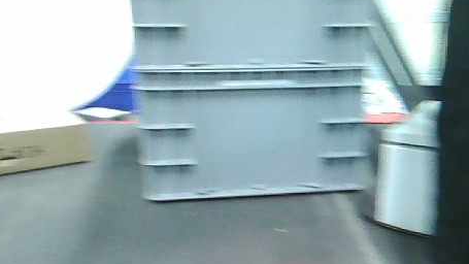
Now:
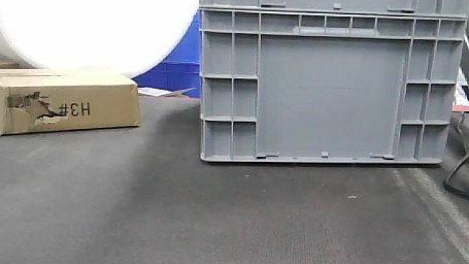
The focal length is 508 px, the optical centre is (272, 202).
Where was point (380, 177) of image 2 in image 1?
[306, 206]
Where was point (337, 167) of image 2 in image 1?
[267, 198]
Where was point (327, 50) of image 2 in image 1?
[249, 98]
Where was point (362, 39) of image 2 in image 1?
[277, 89]
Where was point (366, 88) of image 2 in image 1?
[287, 128]
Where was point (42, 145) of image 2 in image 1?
[0, 192]
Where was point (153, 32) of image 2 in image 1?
[100, 61]
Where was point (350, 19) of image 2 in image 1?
[267, 71]
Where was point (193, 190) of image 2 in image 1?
[136, 234]
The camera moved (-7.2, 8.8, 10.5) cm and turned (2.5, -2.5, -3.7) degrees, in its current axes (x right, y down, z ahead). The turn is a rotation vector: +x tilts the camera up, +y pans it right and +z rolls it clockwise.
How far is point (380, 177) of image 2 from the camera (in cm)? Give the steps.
Match in image 1: (306, 206)
Lens distortion: small
Without the rotation = (306, 206) rotated by (-2.5, 2.5, 3.7) degrees = (327, 231)
Parallax in y = 231 - 177 = 54 px
Pixels from centre = 231 - 202 = 29 px
Depth = (focal length * move down - pixels from centre * move ahead) / parallax = (508 * 8.8 - 29 * 10.5) / 54 = (4470.4 - 304.5) / 54 = 4165.9 / 54 = 77.1 cm
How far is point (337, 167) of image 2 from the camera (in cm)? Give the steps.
Match in image 1: (267, 198)
Lens distortion: small
Without the rotation = (267, 198) rotated by (-2.5, 2.5, 3.7) degrees = (289, 221)
Parallax in y = 221 - 167 = 54 px
Pixels from centre = 221 - 202 = 19 px
Depth = (focal length * move down - pixels from centre * move ahead) / parallax = (508 * 8.8 - 19 * 10.5) / 54 = (4470.4 - 199.5) / 54 = 4270.9 / 54 = 79.1 cm
